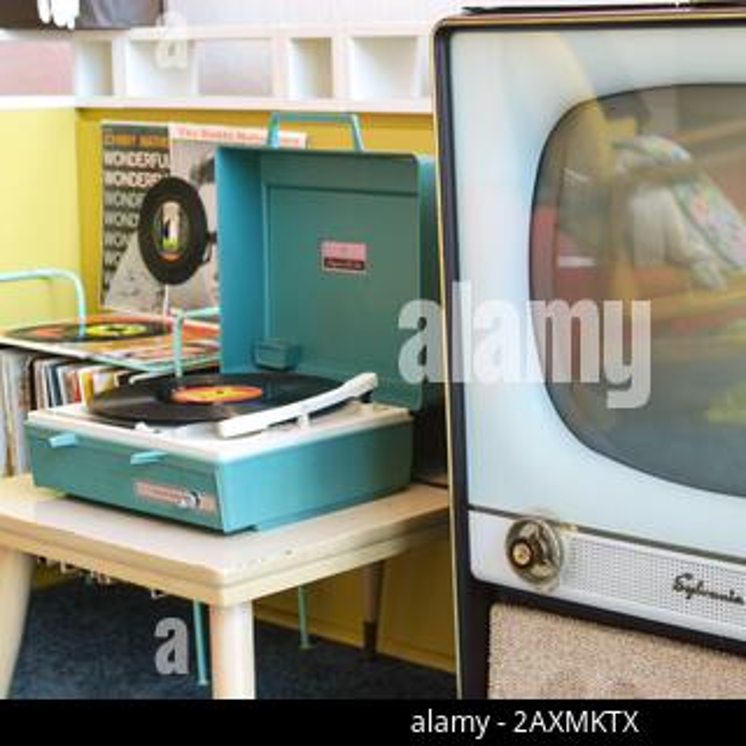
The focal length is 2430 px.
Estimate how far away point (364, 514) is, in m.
2.887
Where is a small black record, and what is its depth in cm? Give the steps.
Pixel: (206, 397)
Endpoints: (89, 409), (336, 385)
Size in the image = √((336 - 89)² + (409 - 385)²) = 248 px
Real size ≈ 30.0 cm
Distance from the camera = focal length · real size / size in the image = 2430 · 30.0 / 248 = 294.0 cm
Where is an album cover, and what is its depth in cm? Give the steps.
Pixel: (164, 213)
Endpoints: (141, 311), (185, 124)
Size in the image = √((185 - 141)² + (311 - 124)²) = 192 px
Real size ≈ 29.3 cm
Distance from the camera = focal length · real size / size in the image = 2430 · 29.3 / 192 = 370.8 cm
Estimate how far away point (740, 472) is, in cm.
251.1
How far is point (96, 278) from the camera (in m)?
3.911
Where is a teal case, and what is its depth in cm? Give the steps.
Pixel: (292, 320)
Endpoints: (180, 521), (404, 157)
Size in the image = √((404 - 180)² + (521 - 157)²) = 427 px
Real size ≈ 53.4 cm
Distance from the camera = focal length · real size / size in the image = 2430 · 53.4 / 427 = 303.9 cm
